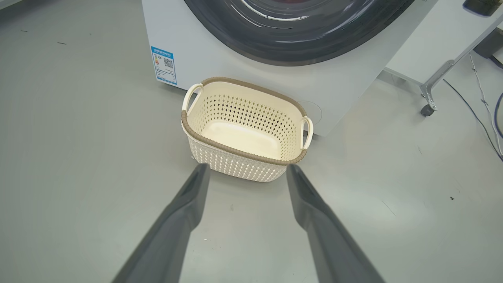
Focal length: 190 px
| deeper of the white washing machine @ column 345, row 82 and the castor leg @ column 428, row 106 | The castor leg. |
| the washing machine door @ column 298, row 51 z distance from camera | 40.0cm. |
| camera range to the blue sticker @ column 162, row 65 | 55.8cm. |
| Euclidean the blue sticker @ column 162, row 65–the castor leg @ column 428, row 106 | 124.1cm. |
